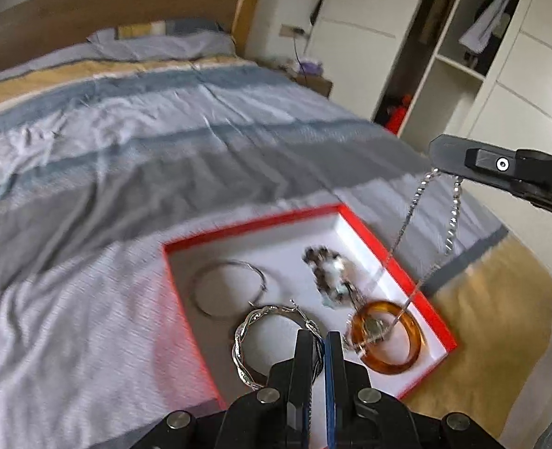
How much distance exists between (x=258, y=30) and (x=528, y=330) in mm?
1988

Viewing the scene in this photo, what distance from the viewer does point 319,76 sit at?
1.720 meters

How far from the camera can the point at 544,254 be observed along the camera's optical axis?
791 mm

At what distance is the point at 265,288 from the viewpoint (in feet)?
0.879

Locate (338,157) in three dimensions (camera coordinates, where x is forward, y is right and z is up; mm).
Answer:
(511, 112, 125)

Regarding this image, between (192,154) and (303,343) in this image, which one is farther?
(192,154)

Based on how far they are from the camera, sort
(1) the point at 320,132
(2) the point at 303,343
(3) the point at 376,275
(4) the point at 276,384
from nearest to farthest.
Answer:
1. (4) the point at 276,384
2. (2) the point at 303,343
3. (3) the point at 376,275
4. (1) the point at 320,132

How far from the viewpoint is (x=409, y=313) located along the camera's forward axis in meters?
0.258

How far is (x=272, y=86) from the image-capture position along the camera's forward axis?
0.877 meters

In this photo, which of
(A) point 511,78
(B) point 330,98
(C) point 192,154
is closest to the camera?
(C) point 192,154

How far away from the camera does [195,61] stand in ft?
3.675

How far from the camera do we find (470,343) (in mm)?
247

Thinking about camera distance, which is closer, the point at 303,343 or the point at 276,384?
the point at 276,384

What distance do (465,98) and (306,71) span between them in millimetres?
1021

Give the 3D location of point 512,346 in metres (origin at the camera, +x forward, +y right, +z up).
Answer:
(0.246, 0.297, -0.146)

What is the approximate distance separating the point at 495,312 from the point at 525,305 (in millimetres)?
93

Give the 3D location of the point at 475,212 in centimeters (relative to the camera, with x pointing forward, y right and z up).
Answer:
(47.5, 39.6, 3.8)

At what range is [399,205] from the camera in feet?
1.371

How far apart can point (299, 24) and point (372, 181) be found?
1.785 m

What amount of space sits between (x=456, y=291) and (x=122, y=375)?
1.229 feet

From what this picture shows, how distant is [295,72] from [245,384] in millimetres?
1837

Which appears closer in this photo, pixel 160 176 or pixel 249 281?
pixel 249 281

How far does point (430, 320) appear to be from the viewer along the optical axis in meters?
0.236
